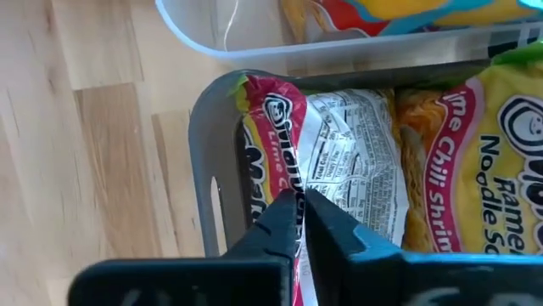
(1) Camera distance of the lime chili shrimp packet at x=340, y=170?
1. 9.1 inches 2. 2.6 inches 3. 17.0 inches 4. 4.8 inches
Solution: 4
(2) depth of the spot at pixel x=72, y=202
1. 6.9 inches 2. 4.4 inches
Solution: 1
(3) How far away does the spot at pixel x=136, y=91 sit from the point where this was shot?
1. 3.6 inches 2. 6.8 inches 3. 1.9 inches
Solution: 2
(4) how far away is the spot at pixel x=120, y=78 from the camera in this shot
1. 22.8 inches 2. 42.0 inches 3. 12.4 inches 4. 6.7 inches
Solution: 4
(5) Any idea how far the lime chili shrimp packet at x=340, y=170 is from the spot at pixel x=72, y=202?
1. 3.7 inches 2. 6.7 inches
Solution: 2
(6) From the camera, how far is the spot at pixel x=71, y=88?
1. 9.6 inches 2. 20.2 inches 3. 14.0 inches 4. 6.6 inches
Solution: 4
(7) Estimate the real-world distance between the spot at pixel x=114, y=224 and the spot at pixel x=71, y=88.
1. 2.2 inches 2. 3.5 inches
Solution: 2
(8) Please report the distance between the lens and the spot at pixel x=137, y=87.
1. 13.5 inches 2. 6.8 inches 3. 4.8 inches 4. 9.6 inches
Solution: 2
